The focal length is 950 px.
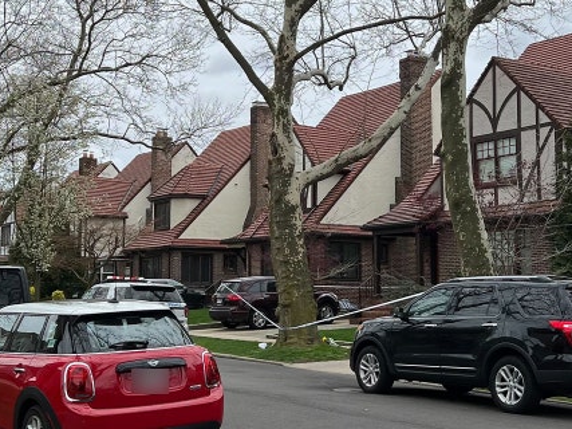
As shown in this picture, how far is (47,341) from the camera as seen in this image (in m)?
8.67

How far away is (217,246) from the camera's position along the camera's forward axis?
46.2m

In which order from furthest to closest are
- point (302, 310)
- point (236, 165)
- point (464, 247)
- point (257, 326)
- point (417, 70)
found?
point (236, 165)
point (417, 70)
point (257, 326)
point (302, 310)
point (464, 247)

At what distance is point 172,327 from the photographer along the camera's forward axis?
898 cm

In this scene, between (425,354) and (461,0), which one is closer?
(425,354)

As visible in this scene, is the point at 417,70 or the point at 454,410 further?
the point at 417,70

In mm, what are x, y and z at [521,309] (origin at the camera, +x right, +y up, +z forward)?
(3032, -1215, 12276)

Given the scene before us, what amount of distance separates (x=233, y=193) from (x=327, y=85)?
2220 cm

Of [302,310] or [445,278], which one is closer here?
[302,310]

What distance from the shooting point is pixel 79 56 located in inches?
1136

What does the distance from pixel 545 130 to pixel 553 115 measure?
0.56 meters

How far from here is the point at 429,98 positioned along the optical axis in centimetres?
3704

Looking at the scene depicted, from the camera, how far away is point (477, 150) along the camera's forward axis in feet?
101

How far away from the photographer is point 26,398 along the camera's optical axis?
8.54m

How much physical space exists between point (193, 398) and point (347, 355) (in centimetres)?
1231

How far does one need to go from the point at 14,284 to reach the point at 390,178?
26880 mm

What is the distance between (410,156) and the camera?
38.5m

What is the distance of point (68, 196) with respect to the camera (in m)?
37.8

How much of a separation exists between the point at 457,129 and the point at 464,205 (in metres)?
1.47

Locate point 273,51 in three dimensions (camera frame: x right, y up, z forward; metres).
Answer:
(-0.29, 3.92, 22.97)

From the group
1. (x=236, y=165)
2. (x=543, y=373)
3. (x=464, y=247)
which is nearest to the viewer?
(x=543, y=373)

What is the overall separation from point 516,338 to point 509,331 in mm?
164

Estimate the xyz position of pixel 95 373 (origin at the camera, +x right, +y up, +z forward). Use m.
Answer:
(-1.63, -1.36, 8.19)
